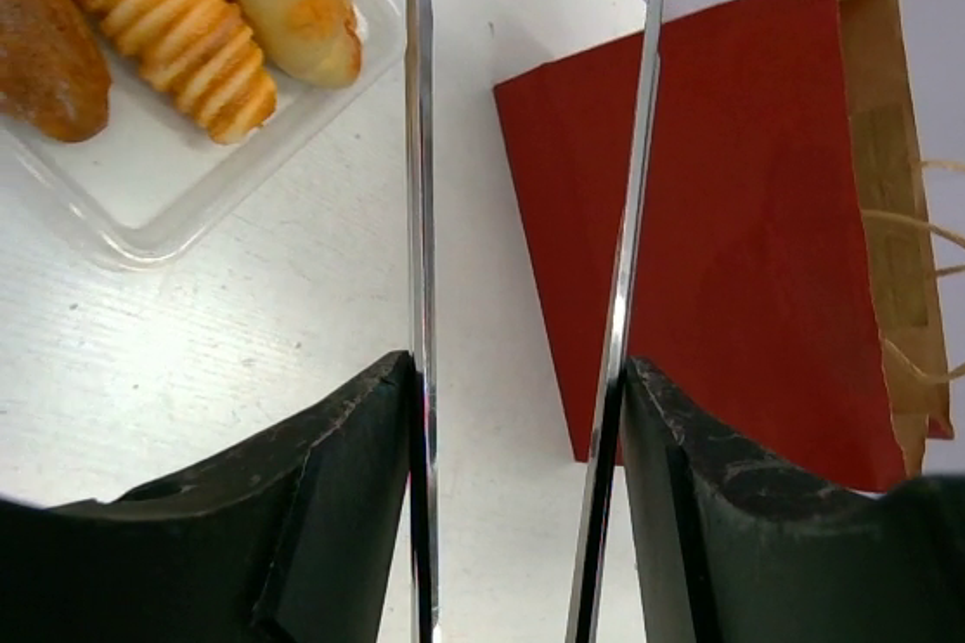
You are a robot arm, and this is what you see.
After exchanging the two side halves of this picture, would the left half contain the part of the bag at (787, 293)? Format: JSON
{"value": "yes"}
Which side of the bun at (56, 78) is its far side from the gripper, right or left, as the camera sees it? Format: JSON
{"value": "left"}
